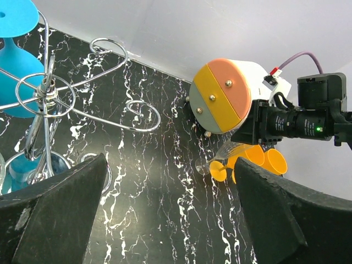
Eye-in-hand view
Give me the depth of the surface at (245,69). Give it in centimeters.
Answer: Around 64.6 cm.
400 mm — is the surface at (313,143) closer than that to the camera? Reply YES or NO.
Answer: NO.
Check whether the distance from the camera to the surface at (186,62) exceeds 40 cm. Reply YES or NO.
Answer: YES.
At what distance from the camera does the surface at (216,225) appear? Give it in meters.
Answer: Around 0.638 m.
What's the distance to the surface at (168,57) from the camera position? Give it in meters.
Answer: Around 0.829 m.
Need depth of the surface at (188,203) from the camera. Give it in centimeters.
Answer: Around 62.6 cm.
